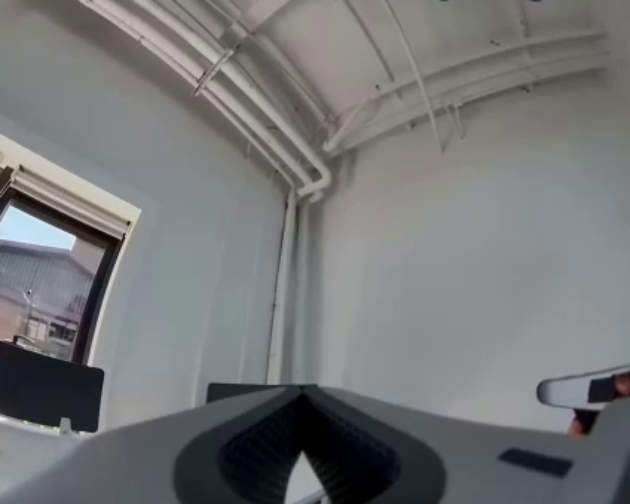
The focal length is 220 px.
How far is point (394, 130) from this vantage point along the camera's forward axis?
7.736ft

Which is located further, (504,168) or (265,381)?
(504,168)

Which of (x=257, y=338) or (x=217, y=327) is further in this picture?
(x=257, y=338)

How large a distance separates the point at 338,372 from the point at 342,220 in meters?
1.419

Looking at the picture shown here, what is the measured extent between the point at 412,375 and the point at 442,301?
1.817 ft

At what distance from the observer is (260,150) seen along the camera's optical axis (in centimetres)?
177.2

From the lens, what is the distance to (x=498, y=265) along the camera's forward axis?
1309mm

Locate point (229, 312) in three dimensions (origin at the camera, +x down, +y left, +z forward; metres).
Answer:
(0.372, 0.528, 1.291)

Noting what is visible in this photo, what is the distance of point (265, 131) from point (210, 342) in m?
1.553

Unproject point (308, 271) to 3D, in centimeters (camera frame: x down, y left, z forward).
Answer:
(18.2, 6.3, 211.0)

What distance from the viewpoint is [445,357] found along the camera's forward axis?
1264mm

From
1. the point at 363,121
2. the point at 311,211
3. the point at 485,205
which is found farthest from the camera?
the point at 311,211

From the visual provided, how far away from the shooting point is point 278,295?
164.8cm

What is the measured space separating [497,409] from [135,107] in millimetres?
2832

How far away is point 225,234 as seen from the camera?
141.8 cm

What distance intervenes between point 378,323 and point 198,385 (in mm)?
1291

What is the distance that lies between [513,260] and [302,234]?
1.712 metres

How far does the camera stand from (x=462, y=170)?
173.7 centimetres

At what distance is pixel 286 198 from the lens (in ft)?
7.005

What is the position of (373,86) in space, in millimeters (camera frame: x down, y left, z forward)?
(-1624, -578, 1945)

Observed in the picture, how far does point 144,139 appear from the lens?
1.056 metres

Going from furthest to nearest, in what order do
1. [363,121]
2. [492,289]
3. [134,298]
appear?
[363,121] → [492,289] → [134,298]

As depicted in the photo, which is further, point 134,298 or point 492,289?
point 492,289
